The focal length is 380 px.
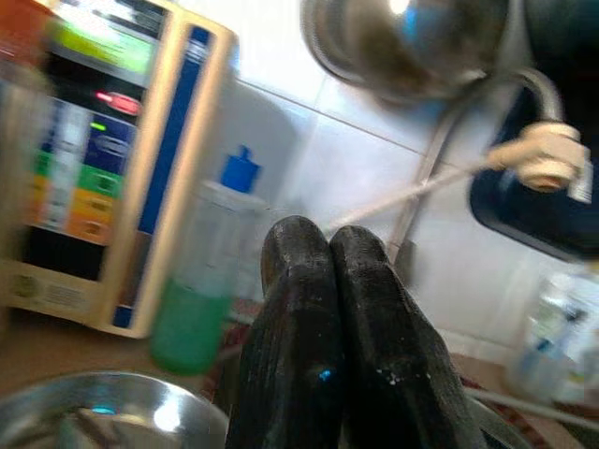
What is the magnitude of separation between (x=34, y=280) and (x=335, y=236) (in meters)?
0.30

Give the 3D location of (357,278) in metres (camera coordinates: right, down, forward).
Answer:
(0.010, 0.010, 0.073)

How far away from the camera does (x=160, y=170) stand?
0.29m

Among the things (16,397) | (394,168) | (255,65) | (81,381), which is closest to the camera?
(16,397)

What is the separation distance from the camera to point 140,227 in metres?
0.30

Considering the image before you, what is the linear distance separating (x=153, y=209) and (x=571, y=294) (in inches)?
20.96

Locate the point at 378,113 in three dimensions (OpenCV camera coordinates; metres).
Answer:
(0.100, -0.147, 0.496)

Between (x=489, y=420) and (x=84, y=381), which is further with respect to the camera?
(x=489, y=420)

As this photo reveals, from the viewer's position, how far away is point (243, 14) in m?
0.45

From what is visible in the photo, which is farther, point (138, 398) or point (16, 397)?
point (138, 398)

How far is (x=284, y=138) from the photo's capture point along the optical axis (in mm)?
487

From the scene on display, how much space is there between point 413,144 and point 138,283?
384mm

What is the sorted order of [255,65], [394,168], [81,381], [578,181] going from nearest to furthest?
[81,381]
[578,181]
[255,65]
[394,168]

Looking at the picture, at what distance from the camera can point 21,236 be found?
28.9 centimetres

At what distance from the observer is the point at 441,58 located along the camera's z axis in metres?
0.38

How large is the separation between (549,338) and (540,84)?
0.35 metres

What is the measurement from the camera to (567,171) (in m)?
0.32

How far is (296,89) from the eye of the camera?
475 mm

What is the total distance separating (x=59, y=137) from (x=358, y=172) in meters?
0.35

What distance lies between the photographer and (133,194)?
0.29m

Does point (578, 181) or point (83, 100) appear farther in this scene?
point (578, 181)

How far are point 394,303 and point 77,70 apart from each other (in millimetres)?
296

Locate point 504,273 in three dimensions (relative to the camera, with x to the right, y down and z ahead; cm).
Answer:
(32.2, 7.8, 60.0)
